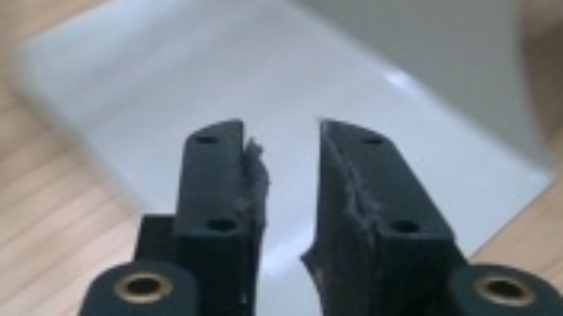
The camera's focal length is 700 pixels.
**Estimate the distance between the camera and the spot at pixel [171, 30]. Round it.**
22 centimetres

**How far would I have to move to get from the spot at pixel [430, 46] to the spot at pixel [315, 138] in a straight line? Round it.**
4 centimetres

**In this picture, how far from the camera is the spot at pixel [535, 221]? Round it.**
18 centimetres

